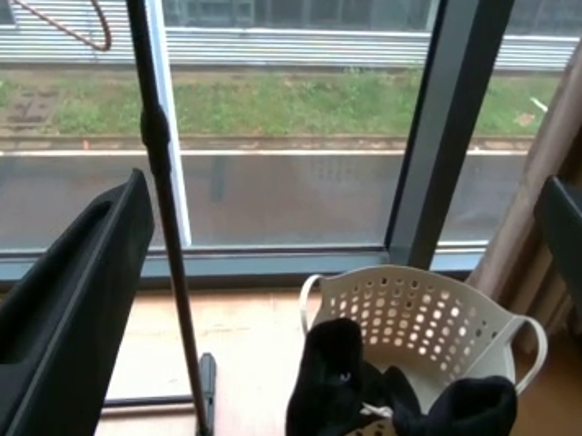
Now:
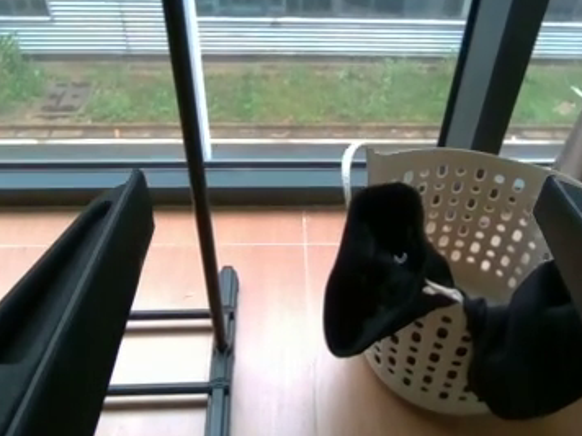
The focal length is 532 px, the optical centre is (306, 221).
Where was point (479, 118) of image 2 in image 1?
[444, 128]
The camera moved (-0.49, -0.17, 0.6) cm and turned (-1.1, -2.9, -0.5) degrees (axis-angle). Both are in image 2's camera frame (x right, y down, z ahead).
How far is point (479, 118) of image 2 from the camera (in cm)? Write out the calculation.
In image 1: (444, 128)
Lens distortion: small
Without the rotation = (444, 128) rotated by (1.1, 2.9, 0.5) degrees = (475, 117)
Parallax in x = 475 - 479 = -4 px, too small to triangulate
Depth by eye: about 72.0 cm
